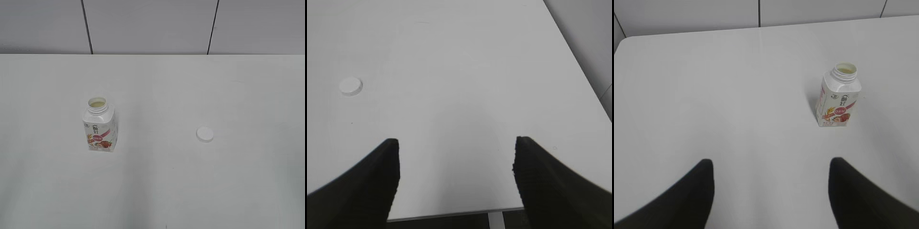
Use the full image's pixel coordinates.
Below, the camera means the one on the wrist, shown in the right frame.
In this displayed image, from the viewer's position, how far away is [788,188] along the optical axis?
0.36 metres

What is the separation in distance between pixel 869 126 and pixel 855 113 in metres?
0.04

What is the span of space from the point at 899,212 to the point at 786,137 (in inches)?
13.79

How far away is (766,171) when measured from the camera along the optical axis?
1.244 feet

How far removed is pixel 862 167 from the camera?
38.3 cm

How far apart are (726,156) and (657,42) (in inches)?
16.19

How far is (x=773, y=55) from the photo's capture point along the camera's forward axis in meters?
0.59

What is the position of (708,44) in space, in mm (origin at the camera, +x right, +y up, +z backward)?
(-158, 168, -624)

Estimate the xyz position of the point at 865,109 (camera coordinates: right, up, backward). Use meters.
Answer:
(0.193, -0.002, -0.468)

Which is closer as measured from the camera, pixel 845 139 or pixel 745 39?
pixel 845 139

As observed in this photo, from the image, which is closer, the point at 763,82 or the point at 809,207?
the point at 809,207

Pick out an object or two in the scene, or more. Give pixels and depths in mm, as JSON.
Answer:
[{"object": "bottle", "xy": [839, 95], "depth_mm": 367}]

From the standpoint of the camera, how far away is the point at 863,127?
437 millimetres

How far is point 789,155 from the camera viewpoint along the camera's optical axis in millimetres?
398

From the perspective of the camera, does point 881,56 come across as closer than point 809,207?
No

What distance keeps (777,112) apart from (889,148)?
0.21m

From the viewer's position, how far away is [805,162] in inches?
15.33

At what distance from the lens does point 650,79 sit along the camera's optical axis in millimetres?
531
